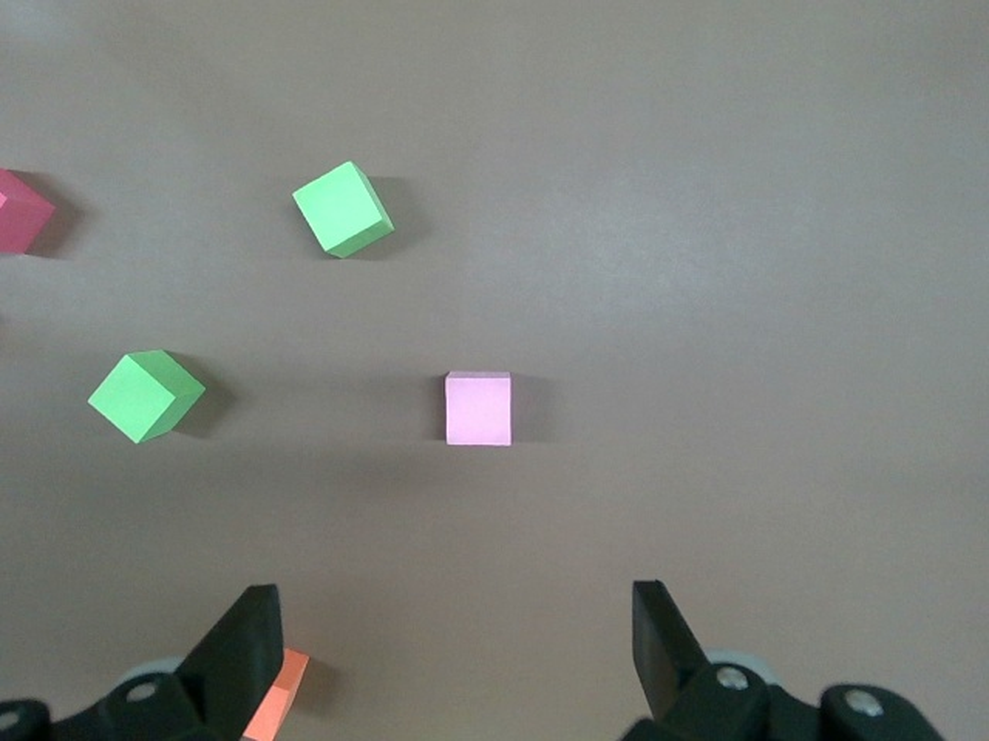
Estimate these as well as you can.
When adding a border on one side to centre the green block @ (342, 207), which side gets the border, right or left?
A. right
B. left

B

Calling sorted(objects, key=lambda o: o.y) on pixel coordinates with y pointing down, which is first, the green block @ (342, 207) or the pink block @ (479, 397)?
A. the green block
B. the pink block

A

